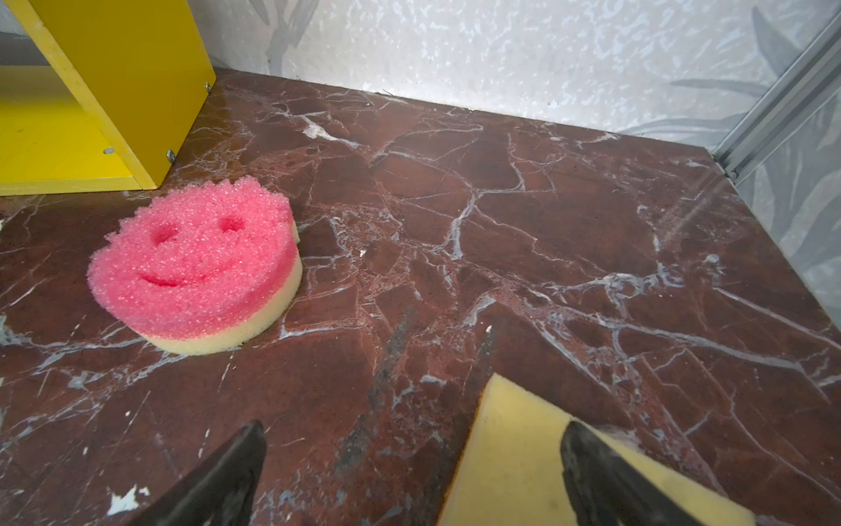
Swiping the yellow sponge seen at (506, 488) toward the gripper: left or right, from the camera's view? left
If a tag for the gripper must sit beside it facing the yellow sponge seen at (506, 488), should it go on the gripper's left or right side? right
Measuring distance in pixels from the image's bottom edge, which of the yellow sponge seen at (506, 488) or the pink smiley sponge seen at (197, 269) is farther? the pink smiley sponge
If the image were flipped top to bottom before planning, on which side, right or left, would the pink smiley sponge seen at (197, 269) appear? left
